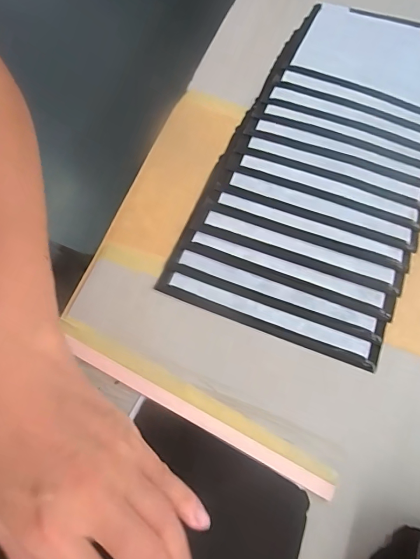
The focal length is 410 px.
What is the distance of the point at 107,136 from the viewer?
8.436 feet

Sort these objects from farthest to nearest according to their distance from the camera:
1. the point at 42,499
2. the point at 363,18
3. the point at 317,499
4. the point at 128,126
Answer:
the point at 128,126, the point at 363,18, the point at 317,499, the point at 42,499

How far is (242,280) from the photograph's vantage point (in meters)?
0.317

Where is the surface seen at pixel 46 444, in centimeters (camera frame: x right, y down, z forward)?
(-7.8, 7.9, 19.5)

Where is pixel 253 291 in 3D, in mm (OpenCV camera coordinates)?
(34, 9, 313)

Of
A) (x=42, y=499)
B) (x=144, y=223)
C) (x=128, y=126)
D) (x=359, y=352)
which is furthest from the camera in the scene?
(x=128, y=126)

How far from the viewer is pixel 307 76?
1.319 ft

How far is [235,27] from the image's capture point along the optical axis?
920mm

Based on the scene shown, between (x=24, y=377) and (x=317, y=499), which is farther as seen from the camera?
(x=317, y=499)

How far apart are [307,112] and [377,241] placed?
0.144m

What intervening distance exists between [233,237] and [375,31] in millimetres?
293

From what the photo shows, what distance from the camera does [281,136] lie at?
370mm

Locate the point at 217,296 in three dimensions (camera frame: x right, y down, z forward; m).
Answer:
(0.006, 0.013, 0.311)

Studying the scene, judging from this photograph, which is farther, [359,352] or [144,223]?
[144,223]

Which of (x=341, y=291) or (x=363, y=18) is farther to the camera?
(x=363, y=18)

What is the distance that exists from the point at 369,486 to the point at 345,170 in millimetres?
246

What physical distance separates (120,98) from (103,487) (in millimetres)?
2626

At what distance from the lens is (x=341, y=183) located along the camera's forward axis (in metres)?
0.349

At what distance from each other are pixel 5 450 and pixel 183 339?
0.136 meters

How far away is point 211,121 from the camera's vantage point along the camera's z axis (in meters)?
0.381

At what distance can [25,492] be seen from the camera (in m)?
0.188

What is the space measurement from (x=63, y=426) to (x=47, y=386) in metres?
0.023

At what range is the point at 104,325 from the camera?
11.78 inches
